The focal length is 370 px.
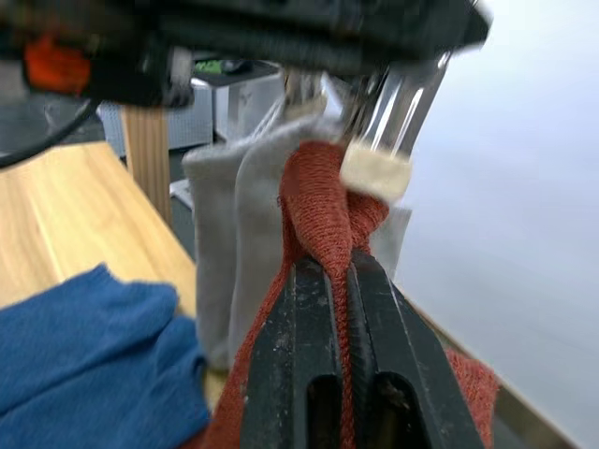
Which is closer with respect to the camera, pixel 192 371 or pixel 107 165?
pixel 192 371

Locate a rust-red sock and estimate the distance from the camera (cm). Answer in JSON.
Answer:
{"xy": [323, 206], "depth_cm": 8.8}

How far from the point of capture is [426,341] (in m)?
0.06

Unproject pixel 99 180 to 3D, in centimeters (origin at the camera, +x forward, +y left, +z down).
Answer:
(41.0, 22.7, -4.9)

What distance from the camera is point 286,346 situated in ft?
0.20

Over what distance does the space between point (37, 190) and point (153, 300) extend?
0.21 m

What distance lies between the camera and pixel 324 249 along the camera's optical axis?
0.08m

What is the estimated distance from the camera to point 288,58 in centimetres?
8.8

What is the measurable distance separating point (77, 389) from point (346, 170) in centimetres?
22.3

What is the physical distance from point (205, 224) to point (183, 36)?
0.12 m

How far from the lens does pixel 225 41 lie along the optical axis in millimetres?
83

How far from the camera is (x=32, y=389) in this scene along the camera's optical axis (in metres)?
0.21

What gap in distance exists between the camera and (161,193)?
18.71 inches

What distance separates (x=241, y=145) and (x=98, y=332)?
0.18 meters

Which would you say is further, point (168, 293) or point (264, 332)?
point (168, 293)

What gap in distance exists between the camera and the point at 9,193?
0.36m

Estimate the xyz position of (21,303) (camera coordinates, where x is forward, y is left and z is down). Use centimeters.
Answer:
(25.8, 20.0, 5.7)

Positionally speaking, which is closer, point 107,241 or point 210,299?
point 210,299
